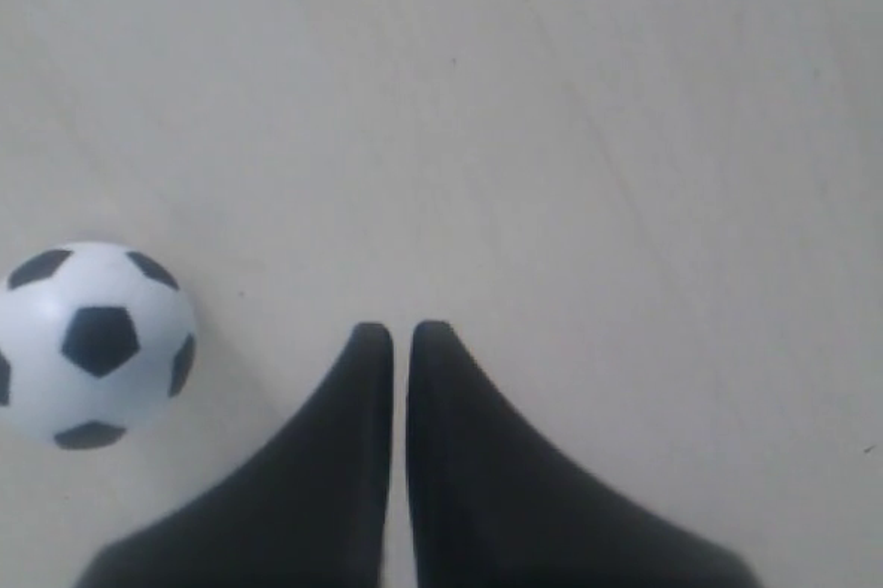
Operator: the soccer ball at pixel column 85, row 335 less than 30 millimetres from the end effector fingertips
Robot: no
